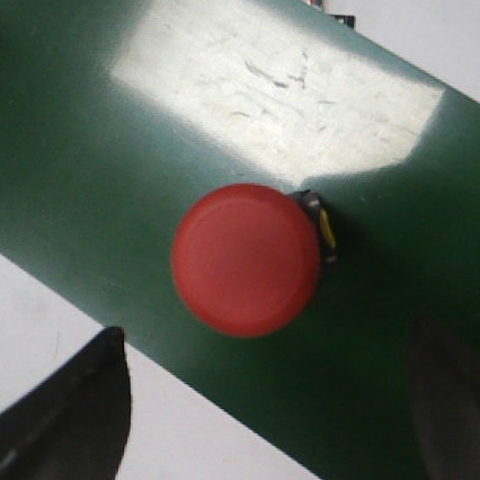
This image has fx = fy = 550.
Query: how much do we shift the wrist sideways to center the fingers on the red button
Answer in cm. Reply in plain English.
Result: I'd say 0.7cm to the left.
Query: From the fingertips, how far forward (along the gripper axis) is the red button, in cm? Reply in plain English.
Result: It's 2.3cm.
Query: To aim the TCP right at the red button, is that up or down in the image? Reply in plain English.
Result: It's up.
